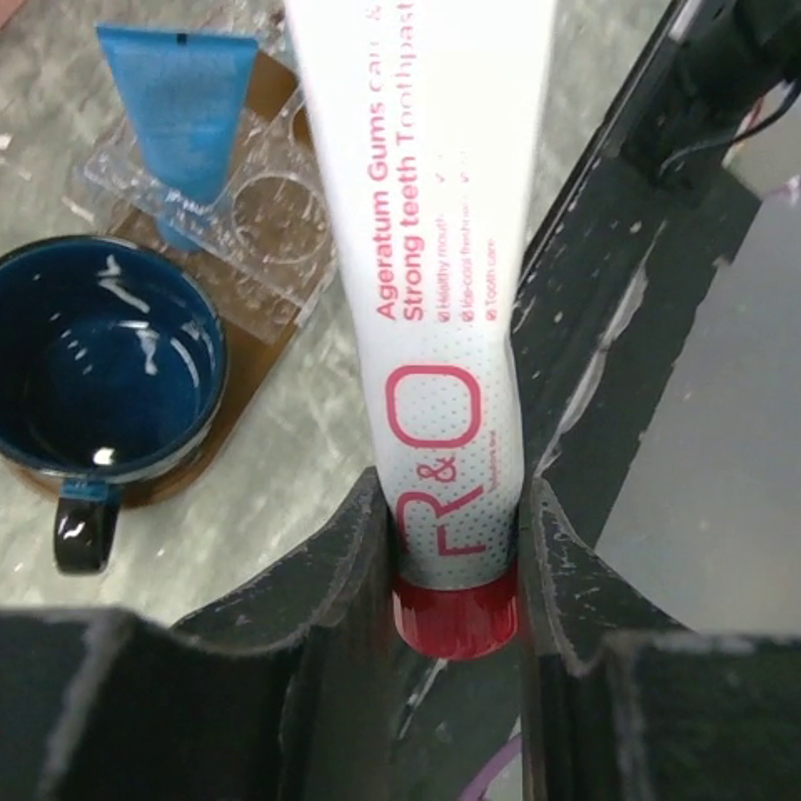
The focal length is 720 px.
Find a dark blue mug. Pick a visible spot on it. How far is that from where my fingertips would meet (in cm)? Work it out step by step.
Where the fingertips would meet: at (467, 489), depth ≈ 14.9 cm
Dark blue mug: at (84, 332), depth ≈ 30.8 cm
Forward = object depth − fingertip depth = 30.8 − 14.9 = 15.9 cm
Right of the fingertips ≈ -17.2 cm
Down from the fingertips ≈ -4.8 cm
Straight-line distance = √(forward² + right² + down²) = √(15.9² + (-17.2)² + (-4.8)²) = 23.9 cm
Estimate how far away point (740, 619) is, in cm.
46.5
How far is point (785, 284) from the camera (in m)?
0.527
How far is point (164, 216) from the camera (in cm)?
27.3
